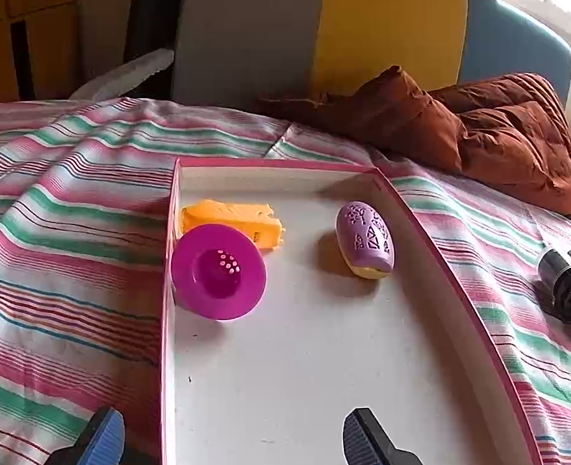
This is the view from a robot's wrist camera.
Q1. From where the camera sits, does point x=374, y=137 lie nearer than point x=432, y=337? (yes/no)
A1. no

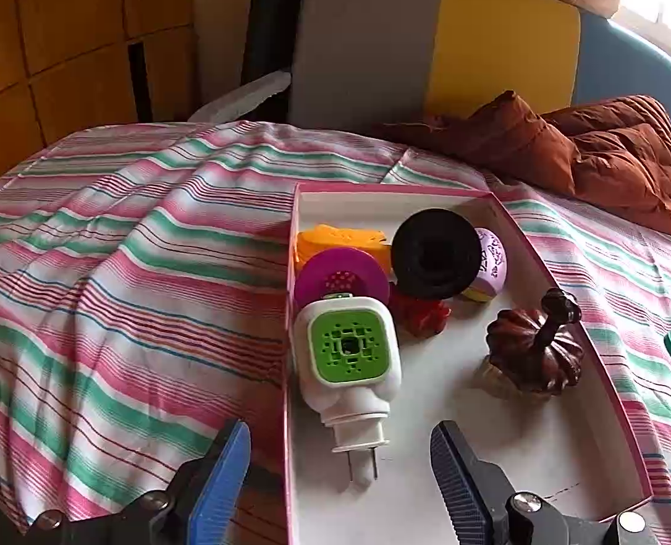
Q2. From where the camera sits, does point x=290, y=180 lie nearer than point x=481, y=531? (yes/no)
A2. no

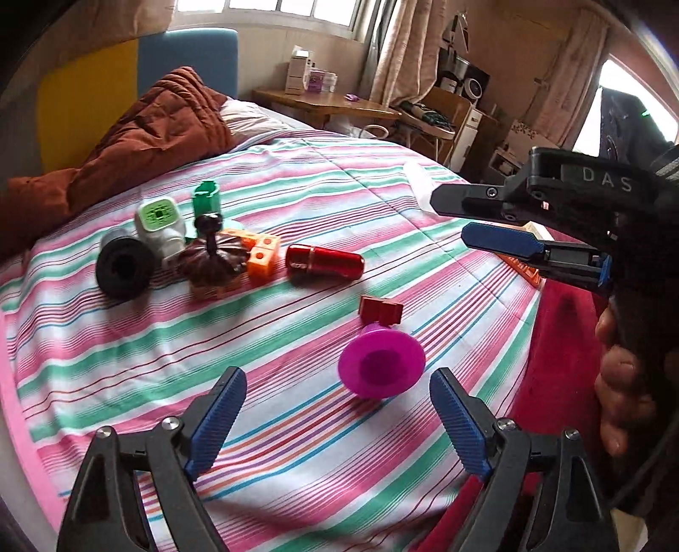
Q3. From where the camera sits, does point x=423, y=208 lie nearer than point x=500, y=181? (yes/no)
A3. yes

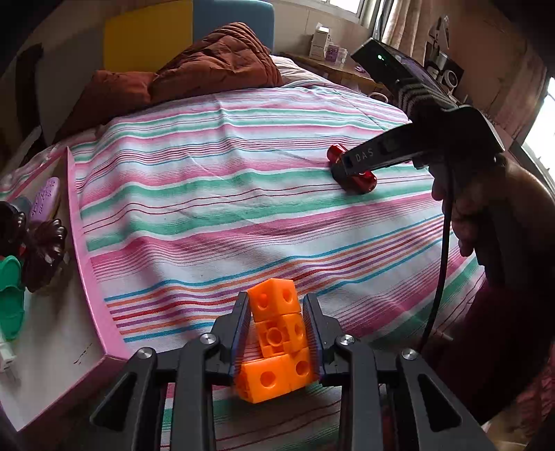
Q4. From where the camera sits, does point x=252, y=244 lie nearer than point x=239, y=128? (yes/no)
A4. yes

